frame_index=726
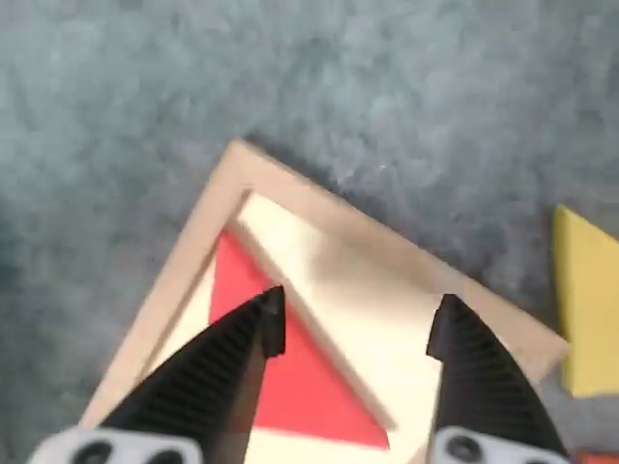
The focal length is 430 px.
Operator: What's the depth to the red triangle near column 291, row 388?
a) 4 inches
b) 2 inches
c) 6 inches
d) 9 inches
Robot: c)
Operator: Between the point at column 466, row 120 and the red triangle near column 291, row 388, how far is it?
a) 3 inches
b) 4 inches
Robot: b)
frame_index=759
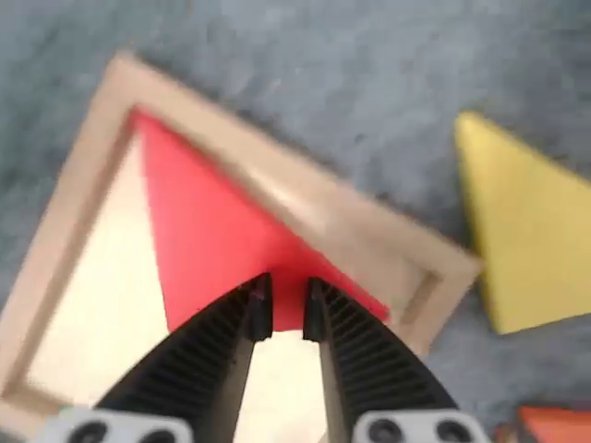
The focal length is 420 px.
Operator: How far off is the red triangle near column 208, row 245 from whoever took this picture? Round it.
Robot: 5 inches
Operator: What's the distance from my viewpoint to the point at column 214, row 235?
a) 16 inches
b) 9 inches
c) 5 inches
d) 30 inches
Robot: c)
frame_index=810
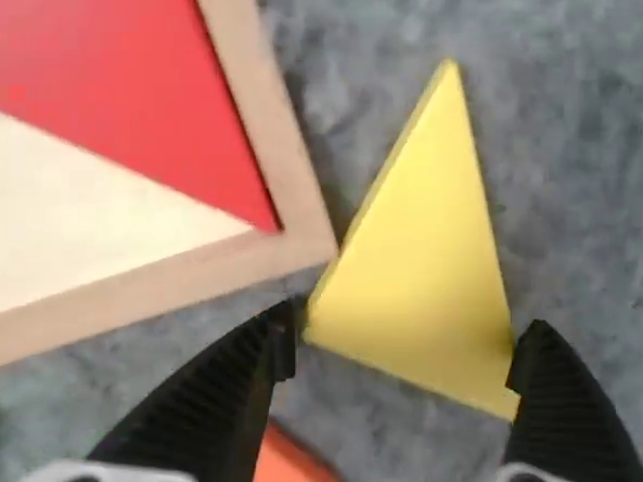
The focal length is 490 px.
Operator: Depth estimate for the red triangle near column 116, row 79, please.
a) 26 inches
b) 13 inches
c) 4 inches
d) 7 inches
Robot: c)
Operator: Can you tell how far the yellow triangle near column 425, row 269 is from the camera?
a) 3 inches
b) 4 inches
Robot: b)
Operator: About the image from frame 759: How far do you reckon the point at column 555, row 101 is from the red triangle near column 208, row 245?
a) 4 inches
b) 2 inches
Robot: a)
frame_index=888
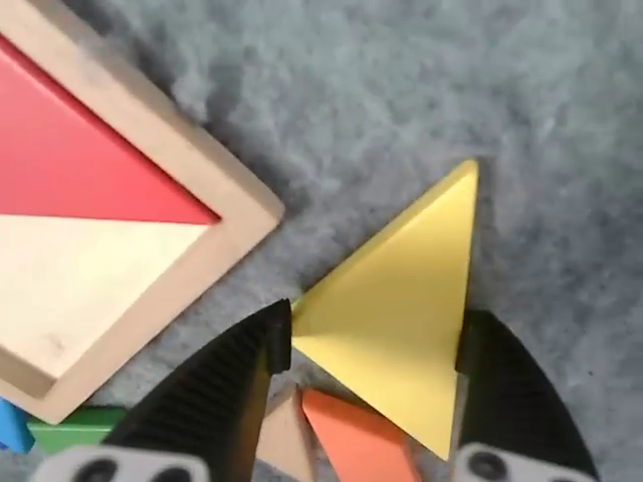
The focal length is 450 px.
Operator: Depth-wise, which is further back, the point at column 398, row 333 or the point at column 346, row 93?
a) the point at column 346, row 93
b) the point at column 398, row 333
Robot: b)
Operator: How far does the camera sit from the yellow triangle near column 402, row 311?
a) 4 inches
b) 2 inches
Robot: a)
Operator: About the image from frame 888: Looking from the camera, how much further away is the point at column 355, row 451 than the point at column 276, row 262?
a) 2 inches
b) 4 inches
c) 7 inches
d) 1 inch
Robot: d)
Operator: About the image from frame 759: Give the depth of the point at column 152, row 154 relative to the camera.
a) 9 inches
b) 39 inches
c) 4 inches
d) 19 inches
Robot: c)
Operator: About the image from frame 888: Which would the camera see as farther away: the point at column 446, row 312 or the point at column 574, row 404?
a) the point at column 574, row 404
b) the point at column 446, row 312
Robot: a)
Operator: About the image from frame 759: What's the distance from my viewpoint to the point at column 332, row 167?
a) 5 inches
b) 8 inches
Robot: a)
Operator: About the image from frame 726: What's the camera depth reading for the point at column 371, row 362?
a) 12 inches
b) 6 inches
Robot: b)
